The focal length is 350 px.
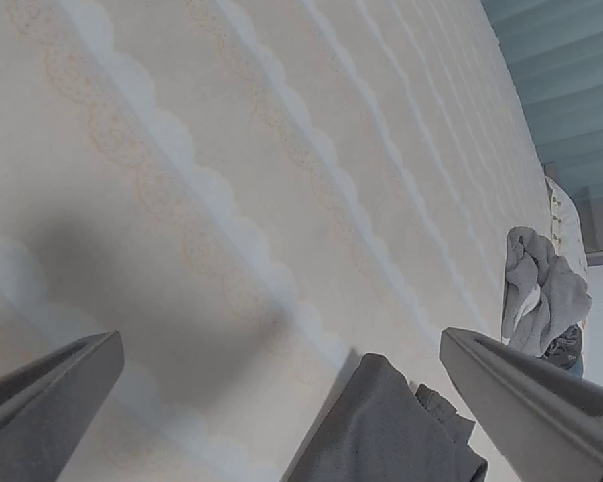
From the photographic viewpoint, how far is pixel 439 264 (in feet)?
1.016

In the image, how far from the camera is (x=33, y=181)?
0.093m

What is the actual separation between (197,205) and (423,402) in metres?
0.217

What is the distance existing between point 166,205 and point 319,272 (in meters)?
0.093

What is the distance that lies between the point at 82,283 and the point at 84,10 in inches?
4.10

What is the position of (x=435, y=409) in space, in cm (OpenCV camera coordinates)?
(9.8, 12.7, 24.4)

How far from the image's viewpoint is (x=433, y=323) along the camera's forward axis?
0.294m

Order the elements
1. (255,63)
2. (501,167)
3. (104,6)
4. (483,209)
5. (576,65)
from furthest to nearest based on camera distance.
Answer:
1. (576,65)
2. (501,167)
3. (483,209)
4. (255,63)
5. (104,6)

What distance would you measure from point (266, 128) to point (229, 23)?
5.9cm

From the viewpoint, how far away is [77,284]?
0.104m

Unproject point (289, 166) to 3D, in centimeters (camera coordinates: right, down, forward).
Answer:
(-0.6, -3.9, 17.8)

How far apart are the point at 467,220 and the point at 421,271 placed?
14.4 cm

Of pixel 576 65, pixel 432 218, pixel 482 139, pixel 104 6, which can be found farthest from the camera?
pixel 576 65

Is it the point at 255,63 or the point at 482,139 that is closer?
the point at 255,63

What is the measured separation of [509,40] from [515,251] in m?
1.092

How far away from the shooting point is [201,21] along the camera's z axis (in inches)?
5.49

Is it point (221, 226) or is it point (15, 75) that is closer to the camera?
point (15, 75)

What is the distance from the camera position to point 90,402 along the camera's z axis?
7.7 cm

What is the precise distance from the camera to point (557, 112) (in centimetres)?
121.0

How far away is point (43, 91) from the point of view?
0.306 feet

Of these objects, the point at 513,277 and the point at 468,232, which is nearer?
the point at 468,232

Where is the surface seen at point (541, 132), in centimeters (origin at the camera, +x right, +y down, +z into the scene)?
(107.3, -43.2, 130.9)

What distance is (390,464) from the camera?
199mm
